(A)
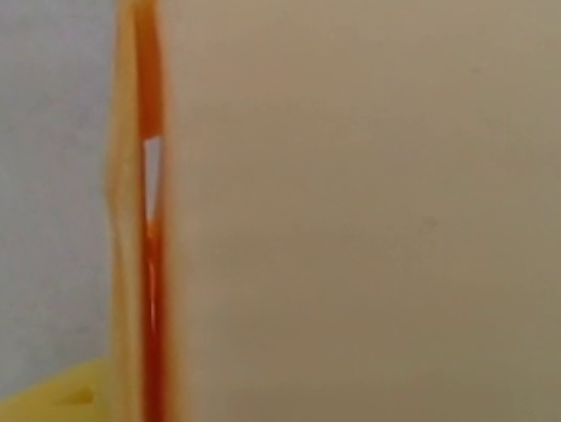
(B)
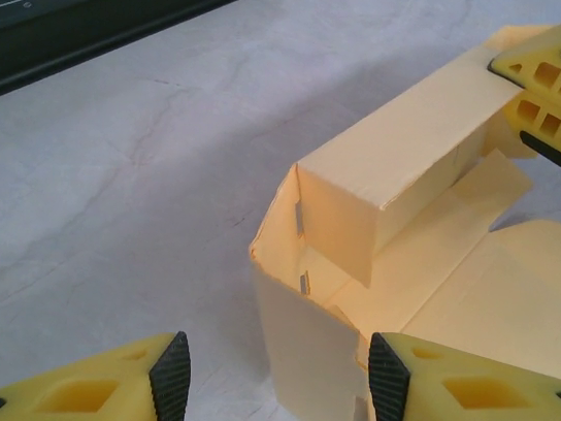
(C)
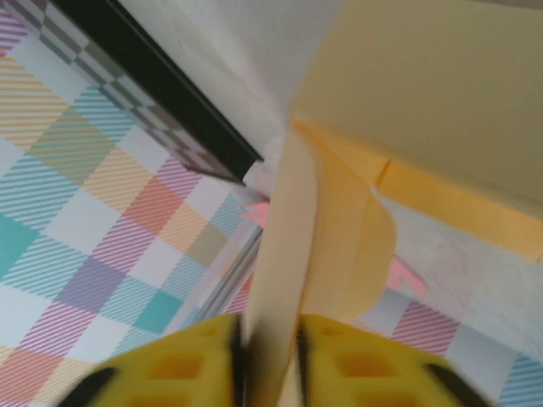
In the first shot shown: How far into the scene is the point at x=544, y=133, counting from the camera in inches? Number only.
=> 5.0
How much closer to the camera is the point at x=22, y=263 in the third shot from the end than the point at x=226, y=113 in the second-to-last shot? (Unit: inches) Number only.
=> 5.2
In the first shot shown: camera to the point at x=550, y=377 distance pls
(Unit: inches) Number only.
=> 4.2
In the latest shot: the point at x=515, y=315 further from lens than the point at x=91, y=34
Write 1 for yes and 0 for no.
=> 1
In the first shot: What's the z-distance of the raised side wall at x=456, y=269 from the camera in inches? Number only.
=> 4.4
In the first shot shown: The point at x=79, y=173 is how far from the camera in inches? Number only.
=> 5.7
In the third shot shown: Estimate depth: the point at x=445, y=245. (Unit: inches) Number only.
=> 12.8
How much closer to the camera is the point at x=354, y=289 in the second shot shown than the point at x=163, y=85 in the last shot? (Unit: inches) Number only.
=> 4.0
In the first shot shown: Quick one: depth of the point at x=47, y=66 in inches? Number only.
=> 5.8
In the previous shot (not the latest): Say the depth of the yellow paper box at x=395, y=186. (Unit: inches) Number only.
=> 5.4
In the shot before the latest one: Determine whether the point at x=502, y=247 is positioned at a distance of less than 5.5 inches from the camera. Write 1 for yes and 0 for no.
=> 0
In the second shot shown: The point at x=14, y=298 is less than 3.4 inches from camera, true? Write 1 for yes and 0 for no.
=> 0
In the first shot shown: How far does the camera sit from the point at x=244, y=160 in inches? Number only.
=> 4.6
